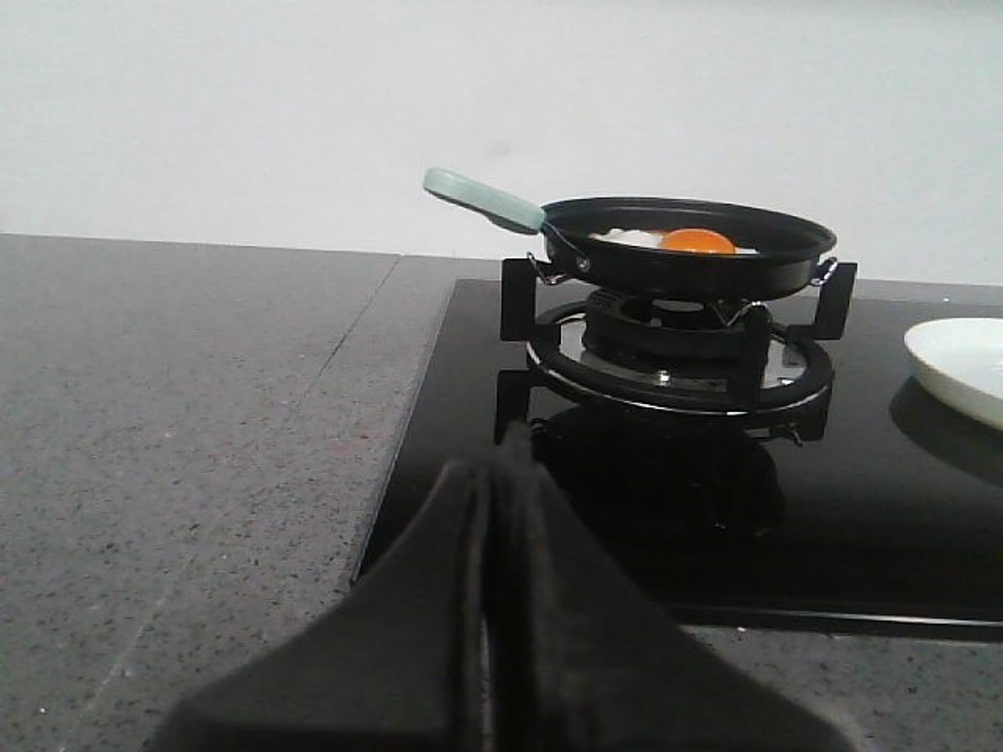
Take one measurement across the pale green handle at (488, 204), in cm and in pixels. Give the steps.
Physical size ≈ 6.2 cm
Edges: (423, 178), (541, 225)
Apparent size = √((541 - 423)² + (225 - 178)²) = 127 px
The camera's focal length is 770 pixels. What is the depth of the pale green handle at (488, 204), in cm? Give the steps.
Distance = focal length × physical size / apparent size = 770 × 6.2 / 127 = 37.6 cm
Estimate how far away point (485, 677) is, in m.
0.090
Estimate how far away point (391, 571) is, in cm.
8.6
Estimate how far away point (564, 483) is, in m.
0.328
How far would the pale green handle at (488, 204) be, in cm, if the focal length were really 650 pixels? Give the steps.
Distance = focal length × physical size / apparent size = 650 × 6.2 / 127 = 31.7 cm
